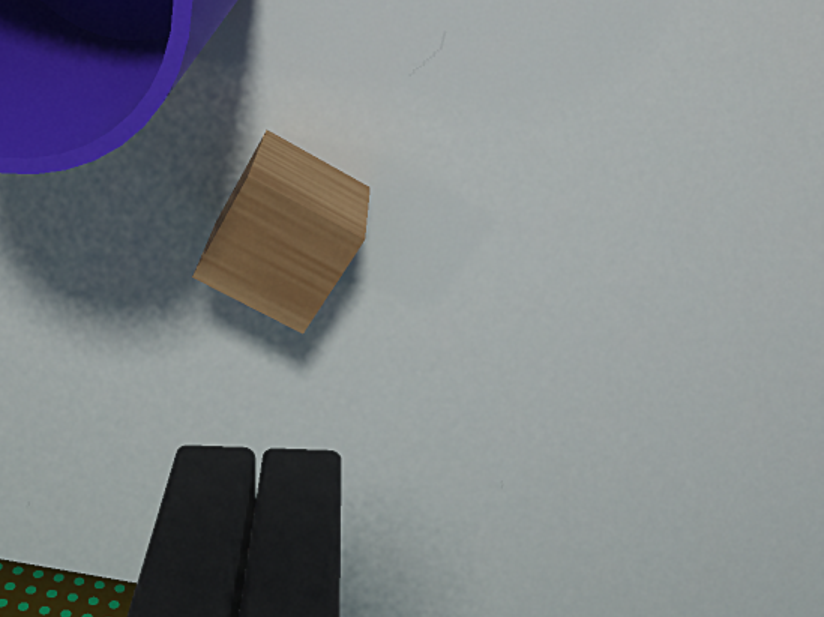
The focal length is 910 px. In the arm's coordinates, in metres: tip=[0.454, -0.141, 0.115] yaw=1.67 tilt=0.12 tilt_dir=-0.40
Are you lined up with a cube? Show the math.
Cube: at (285, 233)
Where the gripper would land: (315, 218)
Gap right in the picture ≈ -0.007 m
Gap up in the picture ≈ -0.004 m
Picture right, in the arm's axes = (cos(yaw), sin(yaw)) = (cos(1.67), sin(1.67)) = (-0.099, 0.995)
Picture up, in the arm's axes = (-sin(yaw), cos(yaw)) = (-0.995, -0.099)
Move = gap right · picture right + gap up · picture up = -0.007 · (-0.099, 0.995) + (-0.004) · (-0.995, -0.099) = (0.005, -0.007) m
Target = tip + move = (0.454, -0.141) + (0.005, -0.007) = (0.459, -0.148) m
Length of the move = √(0.005² + (-0.007)²) = 0.009 m
Lined up (within 0.02 m)? 0.009 < 0.02, so yes
